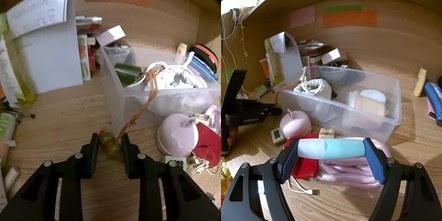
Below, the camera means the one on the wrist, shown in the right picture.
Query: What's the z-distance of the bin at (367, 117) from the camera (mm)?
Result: about 135 mm
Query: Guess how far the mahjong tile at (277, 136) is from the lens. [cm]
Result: about 18.2 cm
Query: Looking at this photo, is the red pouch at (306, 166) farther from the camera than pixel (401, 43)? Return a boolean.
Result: false
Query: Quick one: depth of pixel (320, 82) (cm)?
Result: about 18.9 cm
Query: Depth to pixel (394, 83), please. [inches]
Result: about 8.6 in
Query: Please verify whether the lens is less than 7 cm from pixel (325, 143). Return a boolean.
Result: false
